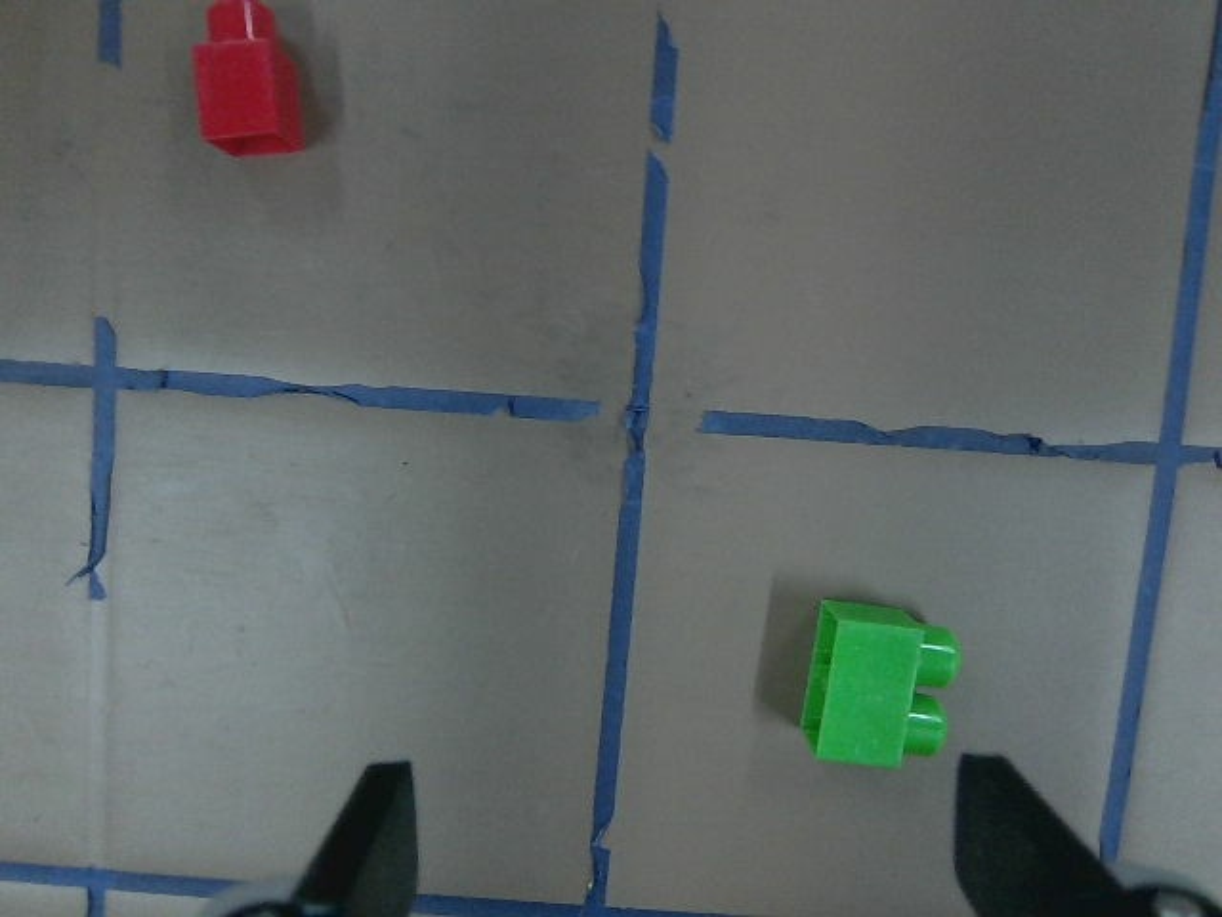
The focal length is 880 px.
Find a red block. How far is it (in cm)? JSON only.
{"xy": [249, 94], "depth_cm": 35.0}
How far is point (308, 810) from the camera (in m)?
0.419
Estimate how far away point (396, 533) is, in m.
0.402
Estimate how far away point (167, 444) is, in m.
0.399
